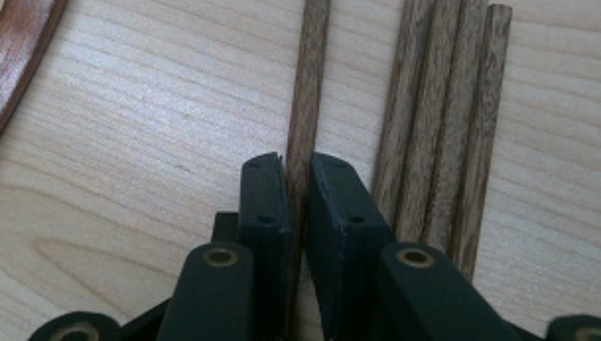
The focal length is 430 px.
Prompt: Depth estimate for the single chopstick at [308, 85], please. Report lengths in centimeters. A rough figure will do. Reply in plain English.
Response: The single chopstick at [308, 85] sits 12 centimeters from the camera.

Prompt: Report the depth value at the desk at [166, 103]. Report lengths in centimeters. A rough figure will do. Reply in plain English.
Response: From the lens, the desk at [166, 103] is about 12 centimeters away.

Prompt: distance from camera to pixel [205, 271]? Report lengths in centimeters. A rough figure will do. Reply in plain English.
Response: Pixel [205, 271] sits 6 centimeters from the camera.

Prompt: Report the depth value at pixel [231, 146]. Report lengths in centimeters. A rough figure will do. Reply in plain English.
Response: From where the picture was taken, pixel [231, 146] is about 12 centimeters away.

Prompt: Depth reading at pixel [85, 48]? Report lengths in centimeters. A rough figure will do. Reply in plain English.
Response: The estimated depth of pixel [85, 48] from the camera is 12 centimeters.

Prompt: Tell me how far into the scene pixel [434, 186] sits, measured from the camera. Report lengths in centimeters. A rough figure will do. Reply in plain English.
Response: From the lens, pixel [434, 186] is about 11 centimeters away.

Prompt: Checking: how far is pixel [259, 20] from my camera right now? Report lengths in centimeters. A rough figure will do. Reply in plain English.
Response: Pixel [259, 20] lies at roughly 13 centimeters from the camera.

